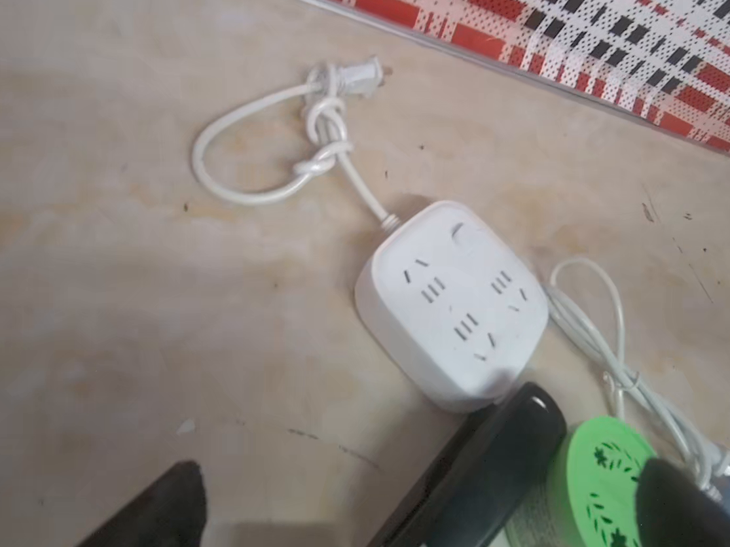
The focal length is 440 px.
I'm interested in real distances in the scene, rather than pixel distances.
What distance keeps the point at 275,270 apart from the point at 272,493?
0.098m

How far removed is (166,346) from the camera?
0.206 m

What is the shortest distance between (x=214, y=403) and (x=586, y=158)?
40.2 cm

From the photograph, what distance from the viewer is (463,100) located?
0.388 metres

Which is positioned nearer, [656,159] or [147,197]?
[147,197]

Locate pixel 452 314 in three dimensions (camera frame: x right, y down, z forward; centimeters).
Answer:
(4.7, 1.9, 23.0)

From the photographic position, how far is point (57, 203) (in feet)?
0.718

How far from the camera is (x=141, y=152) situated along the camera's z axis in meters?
0.246

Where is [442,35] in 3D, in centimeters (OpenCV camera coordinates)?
(8.8, -24.9, 46.7)

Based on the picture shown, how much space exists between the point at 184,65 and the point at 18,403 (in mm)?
195

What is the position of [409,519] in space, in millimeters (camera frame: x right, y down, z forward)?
(19, 88, 178)

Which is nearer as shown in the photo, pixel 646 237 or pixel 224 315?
pixel 224 315

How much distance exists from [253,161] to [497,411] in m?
0.187

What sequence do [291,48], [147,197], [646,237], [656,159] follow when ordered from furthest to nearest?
[656,159] > [646,237] > [291,48] > [147,197]

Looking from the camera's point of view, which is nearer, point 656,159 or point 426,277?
point 426,277

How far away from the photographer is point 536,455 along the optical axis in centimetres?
18.9

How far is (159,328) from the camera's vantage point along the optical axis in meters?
0.209

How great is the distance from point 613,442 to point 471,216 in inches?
5.43

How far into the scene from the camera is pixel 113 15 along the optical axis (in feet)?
0.926

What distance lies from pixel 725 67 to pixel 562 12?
0.279 m

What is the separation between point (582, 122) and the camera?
45.7 centimetres

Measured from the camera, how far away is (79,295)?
0.204 meters

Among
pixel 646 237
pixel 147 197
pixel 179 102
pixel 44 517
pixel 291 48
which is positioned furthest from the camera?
pixel 646 237
